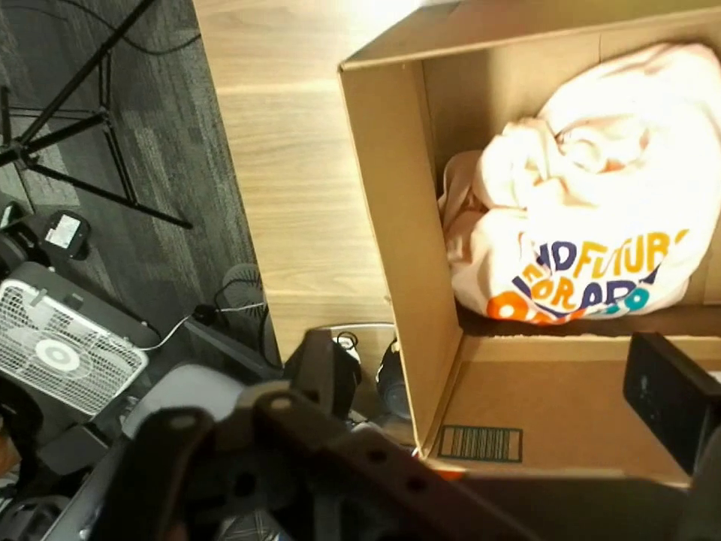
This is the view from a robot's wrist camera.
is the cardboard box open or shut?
The cardboard box is open at the top.

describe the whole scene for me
A bunched-up pale pink cloth with colorful lettering sits in a cardboard box on a light wood surface. To the left is a dark carpeted floor with a white box fan, black stand legs and some cables. Dark, blurry gripper parts cover the bottom of the view.

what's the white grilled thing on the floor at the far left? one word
Fan

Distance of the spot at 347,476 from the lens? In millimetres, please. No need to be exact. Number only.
87

